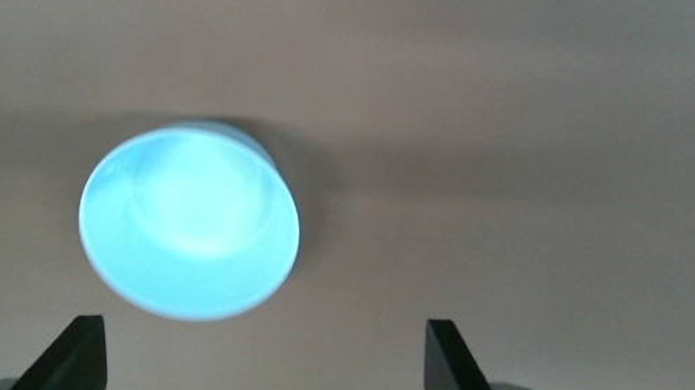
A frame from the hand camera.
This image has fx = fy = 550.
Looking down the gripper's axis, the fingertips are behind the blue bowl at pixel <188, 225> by 7.1in.
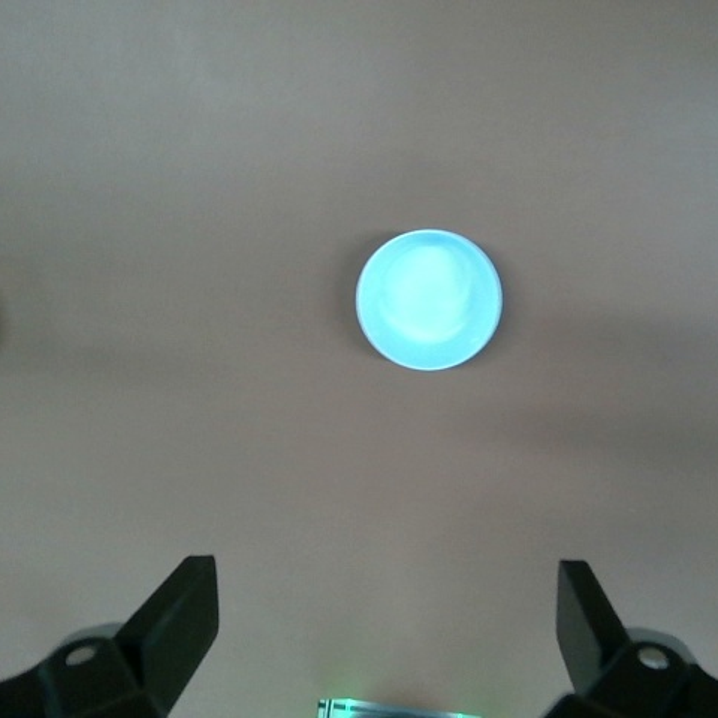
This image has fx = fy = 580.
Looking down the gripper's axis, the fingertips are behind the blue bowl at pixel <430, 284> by 14.7in.
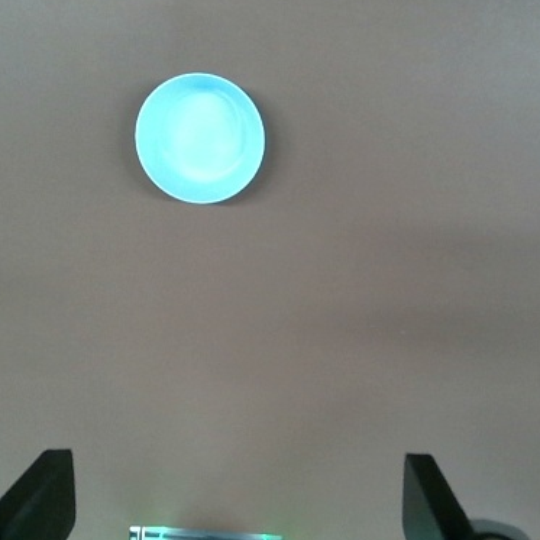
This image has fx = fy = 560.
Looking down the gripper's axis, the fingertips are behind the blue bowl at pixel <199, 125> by 16.3in.
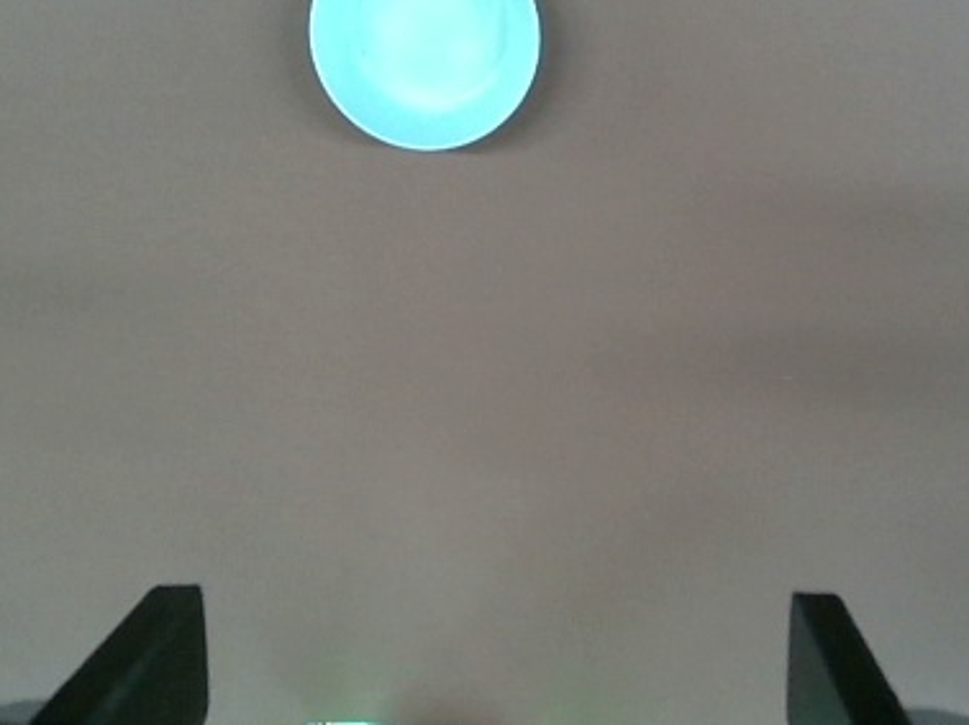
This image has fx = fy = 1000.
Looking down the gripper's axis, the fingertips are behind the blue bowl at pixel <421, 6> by 16.1in.
